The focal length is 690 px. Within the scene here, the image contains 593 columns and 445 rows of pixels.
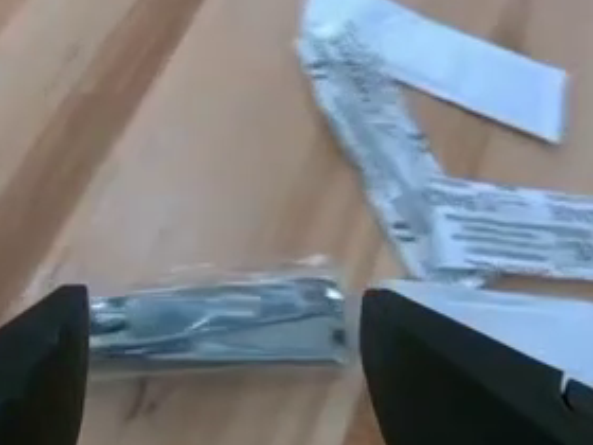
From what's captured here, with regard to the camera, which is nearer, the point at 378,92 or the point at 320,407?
the point at 320,407

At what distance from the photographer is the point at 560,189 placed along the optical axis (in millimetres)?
232

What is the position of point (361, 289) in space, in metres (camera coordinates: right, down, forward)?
(0.017, 0.018, 0.194)

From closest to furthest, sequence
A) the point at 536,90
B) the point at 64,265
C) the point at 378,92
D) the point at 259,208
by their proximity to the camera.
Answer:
1. the point at 64,265
2. the point at 259,208
3. the point at 378,92
4. the point at 536,90

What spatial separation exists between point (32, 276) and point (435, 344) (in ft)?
0.356

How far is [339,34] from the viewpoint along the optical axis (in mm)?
218

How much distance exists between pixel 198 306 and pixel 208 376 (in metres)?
0.017

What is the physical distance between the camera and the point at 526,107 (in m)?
0.238

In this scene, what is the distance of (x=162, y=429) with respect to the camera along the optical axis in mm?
162

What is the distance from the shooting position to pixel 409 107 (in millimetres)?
221

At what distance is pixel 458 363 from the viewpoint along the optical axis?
83mm

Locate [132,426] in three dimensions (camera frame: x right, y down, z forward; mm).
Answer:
(-39, 49, 159)

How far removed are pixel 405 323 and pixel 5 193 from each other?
114 millimetres

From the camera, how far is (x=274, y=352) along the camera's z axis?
0.571 feet

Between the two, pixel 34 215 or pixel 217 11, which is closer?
pixel 34 215

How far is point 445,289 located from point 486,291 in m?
0.013

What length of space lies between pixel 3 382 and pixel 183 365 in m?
0.100

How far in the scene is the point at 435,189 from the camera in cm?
21.2

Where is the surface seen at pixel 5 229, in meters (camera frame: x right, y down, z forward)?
(-0.073, 0.002, 0.162)

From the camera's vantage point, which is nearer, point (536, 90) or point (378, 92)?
point (378, 92)

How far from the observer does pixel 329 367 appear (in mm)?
183

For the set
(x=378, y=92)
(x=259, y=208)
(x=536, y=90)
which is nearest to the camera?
(x=259, y=208)

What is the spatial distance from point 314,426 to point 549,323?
0.259 ft
